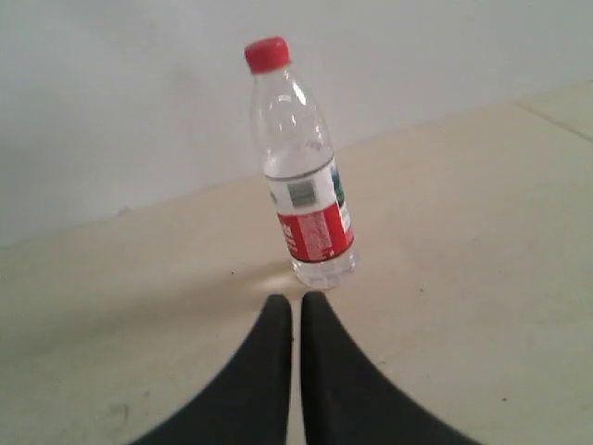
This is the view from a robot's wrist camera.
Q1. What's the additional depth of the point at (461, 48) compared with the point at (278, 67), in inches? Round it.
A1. Depth difference is 12 in.

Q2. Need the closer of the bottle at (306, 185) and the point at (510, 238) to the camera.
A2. The bottle at (306, 185) sits closer.

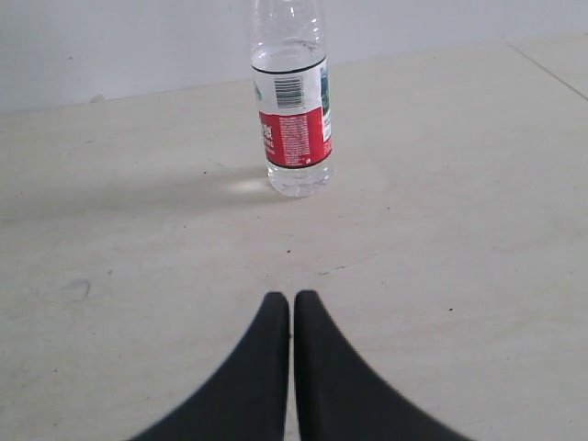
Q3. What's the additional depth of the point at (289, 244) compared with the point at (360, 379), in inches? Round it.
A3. Depth difference is 12 in.

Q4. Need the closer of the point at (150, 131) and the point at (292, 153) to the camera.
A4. The point at (292, 153) sits closer.

